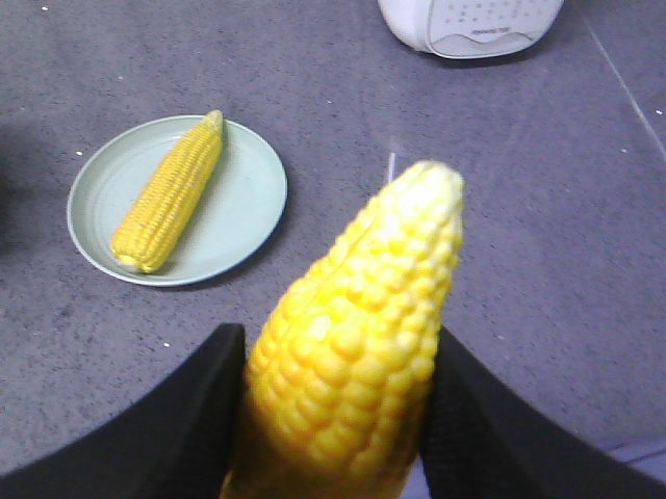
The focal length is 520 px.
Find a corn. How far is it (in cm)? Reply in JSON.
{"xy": [340, 363], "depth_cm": 9.6}
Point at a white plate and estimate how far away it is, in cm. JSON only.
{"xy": [244, 198], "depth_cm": 49.8}
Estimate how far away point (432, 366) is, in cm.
10.2
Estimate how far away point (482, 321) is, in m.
0.438
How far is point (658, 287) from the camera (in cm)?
45.4
